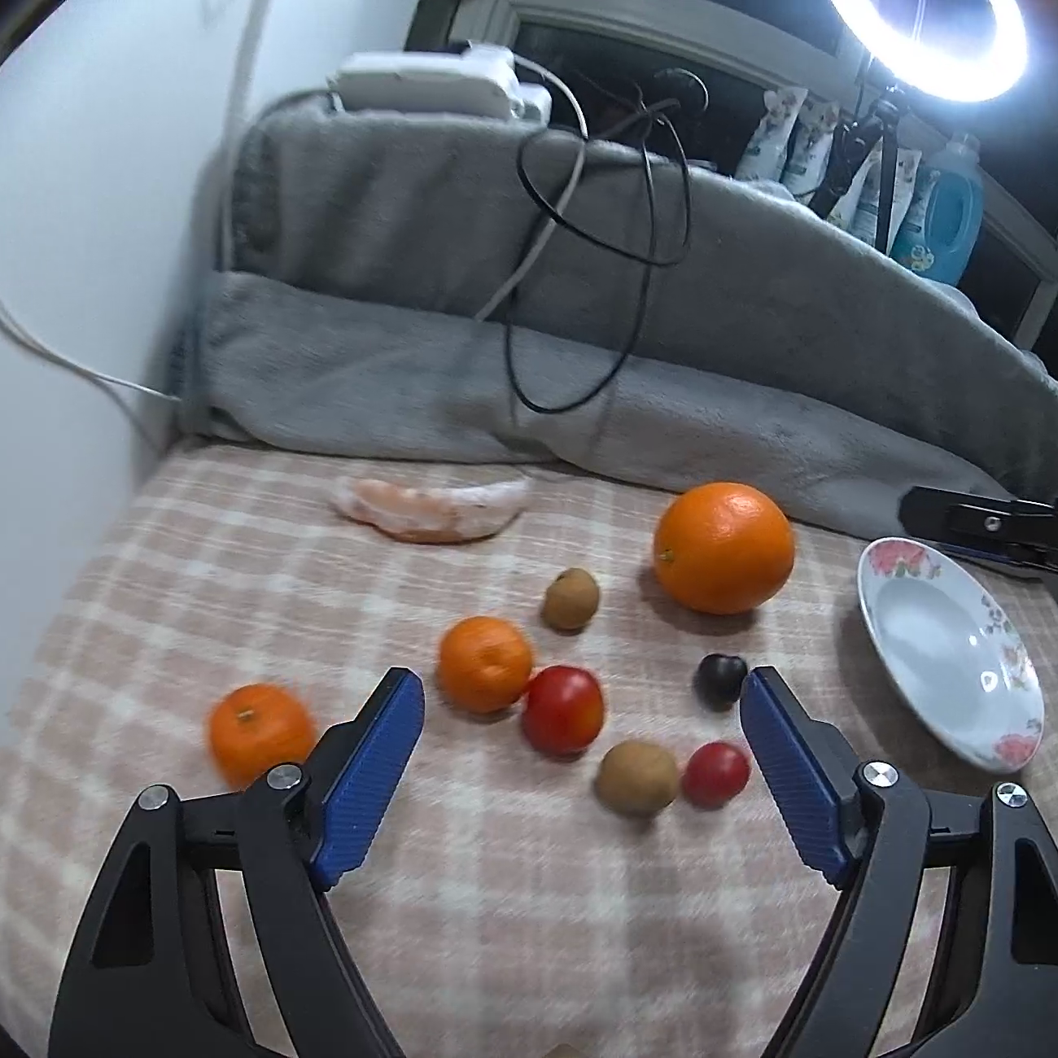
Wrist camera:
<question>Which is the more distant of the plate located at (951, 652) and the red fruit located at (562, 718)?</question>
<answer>That would be the plate.</answer>
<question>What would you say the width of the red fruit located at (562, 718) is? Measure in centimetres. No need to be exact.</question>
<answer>My estimate is 3 centimetres.</answer>
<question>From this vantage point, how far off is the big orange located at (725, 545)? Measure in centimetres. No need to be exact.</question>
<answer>22 centimetres.</answer>
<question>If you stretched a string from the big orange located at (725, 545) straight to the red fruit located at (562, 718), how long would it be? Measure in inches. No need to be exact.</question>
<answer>Just about 4 inches.</answer>
